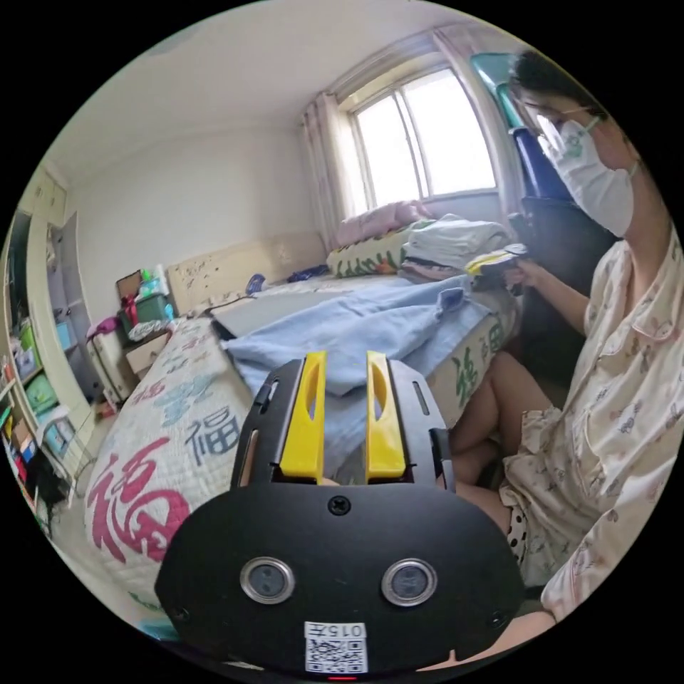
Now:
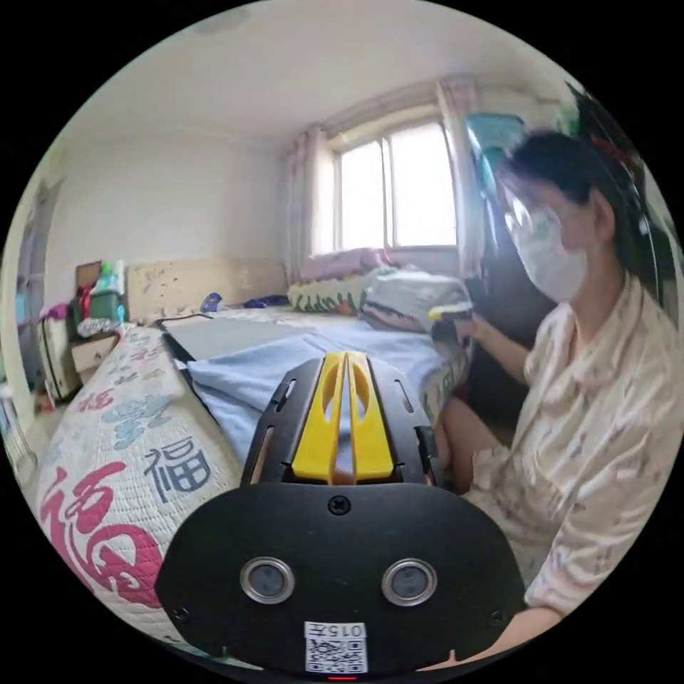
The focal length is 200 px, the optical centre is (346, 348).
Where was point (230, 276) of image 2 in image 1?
[269, 255]
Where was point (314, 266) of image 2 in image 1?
[349, 230]
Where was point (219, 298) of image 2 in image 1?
[262, 278]
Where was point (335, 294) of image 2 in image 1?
[374, 255]
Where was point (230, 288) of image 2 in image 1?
[271, 267]
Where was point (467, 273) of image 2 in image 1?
[511, 214]
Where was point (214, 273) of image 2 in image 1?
[254, 256]
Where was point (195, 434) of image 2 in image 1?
[232, 403]
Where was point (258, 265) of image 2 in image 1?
[295, 239]
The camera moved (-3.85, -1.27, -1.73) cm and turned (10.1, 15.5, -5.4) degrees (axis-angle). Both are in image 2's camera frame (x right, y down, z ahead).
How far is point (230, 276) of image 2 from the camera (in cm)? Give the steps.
Same point in image 1: (269, 255)
Lens distortion: too large to triangulate
Estimated depth ≈ 200.6 cm
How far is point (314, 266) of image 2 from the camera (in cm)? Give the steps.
Same point in image 1: (349, 230)
Lens distortion: too large to triangulate
Estimated depth ≈ 161.0 cm
